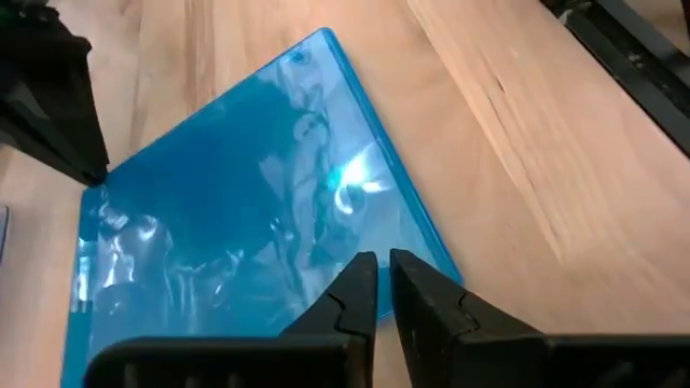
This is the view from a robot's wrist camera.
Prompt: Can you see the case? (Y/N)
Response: Y

